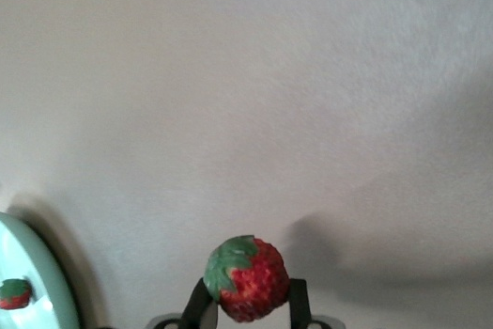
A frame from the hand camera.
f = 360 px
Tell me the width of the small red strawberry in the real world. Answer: Approx. 1.3in.
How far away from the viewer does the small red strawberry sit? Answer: Approx. 5.6in.
